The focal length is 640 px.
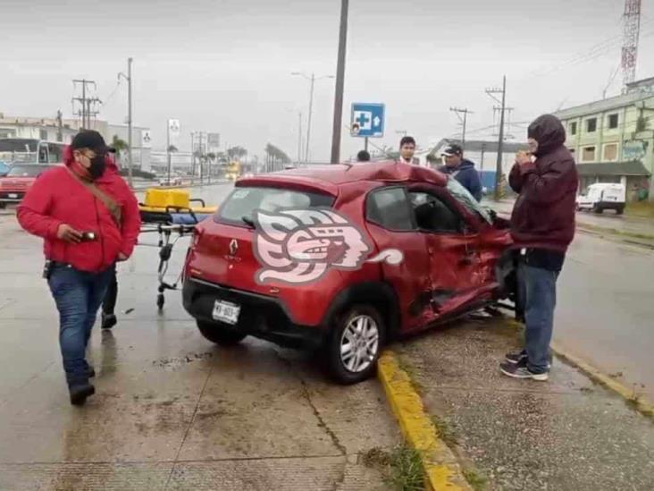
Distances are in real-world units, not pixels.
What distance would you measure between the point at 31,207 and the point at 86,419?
4.57ft

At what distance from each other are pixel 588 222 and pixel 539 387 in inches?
1018

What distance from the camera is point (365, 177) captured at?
5.21 metres

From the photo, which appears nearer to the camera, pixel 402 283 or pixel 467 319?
pixel 402 283

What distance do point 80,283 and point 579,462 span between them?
323cm

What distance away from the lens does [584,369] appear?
5.17m

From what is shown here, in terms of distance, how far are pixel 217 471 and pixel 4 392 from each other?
2.00 meters

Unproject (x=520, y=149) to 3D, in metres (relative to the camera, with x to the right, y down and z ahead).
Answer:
(1.48, -0.73, 4.90)

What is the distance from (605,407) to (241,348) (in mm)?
3007

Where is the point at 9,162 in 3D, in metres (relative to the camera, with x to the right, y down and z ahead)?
(-19.59, -5.13, 39.66)

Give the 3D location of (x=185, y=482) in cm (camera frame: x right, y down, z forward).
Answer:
(-74, 123, 334)

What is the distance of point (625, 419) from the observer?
13.5ft

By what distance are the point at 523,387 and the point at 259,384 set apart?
194 cm

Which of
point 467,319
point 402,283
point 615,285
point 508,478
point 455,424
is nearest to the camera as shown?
point 508,478

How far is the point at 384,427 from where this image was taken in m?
4.11

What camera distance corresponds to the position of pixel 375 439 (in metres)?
3.94

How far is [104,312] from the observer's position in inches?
247

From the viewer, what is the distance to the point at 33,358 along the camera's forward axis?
209 inches

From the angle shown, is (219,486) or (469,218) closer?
(219,486)

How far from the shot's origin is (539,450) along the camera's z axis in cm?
362

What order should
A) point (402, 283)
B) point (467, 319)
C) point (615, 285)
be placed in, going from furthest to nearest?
1. point (615, 285)
2. point (467, 319)
3. point (402, 283)

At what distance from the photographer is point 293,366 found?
5.31 meters

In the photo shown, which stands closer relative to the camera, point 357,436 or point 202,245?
point 357,436
